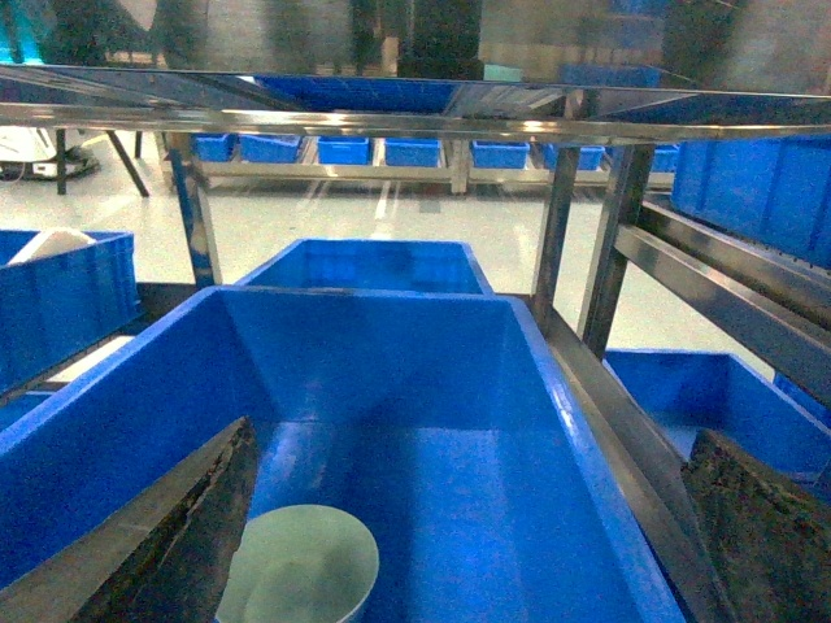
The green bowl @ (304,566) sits 392 millimeters from the gripper's fingertips.
